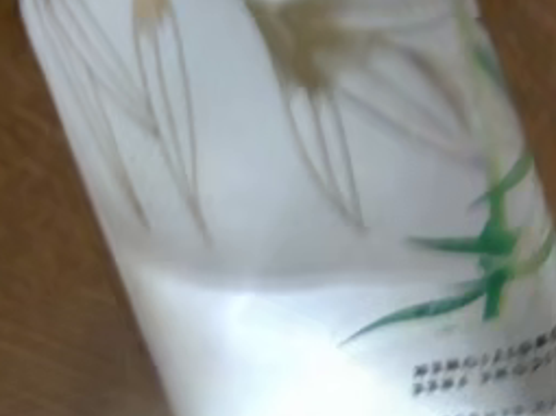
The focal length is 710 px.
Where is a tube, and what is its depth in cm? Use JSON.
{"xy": [267, 55], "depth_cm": 10.7}
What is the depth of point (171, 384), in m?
0.127
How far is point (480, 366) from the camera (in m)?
0.128
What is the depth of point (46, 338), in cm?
12.3
